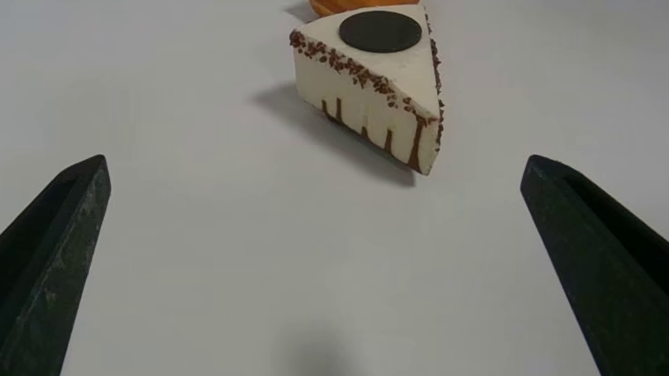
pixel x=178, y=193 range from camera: 30.1 cm.
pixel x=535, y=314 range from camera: 25.0 cm.
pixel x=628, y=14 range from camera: 44.5 cm.
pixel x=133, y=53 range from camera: 41.8 cm.
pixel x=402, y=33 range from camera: 31.9 cm.
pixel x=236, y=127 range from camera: 34.3 cm.
